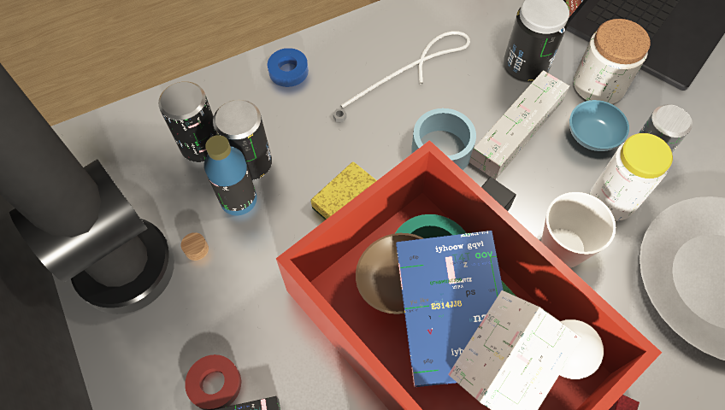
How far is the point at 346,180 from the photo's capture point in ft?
3.03

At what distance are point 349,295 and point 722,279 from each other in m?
0.52

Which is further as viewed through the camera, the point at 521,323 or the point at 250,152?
the point at 250,152

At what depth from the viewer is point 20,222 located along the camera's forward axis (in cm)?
69.0

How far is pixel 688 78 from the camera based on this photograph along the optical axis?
3.356 feet

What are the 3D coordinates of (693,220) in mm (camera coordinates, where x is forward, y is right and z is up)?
(906, 478, -23)

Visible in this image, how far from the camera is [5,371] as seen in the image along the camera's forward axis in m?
0.61

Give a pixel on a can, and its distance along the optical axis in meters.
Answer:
(244, 134), 0.849 meters

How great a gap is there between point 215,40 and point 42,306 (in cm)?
130.2

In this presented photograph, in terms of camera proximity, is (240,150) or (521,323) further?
(240,150)

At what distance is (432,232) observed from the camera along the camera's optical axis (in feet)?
2.89

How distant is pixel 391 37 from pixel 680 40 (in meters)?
0.49

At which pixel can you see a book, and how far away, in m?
[445,298], 0.756 m

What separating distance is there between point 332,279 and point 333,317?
14.8cm

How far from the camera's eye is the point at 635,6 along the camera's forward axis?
1.09 meters

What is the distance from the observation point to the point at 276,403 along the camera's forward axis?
779mm

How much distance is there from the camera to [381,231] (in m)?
0.91

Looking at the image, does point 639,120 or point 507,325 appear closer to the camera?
point 507,325

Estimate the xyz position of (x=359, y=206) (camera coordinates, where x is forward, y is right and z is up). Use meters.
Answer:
(0.802, -0.004, -0.002)
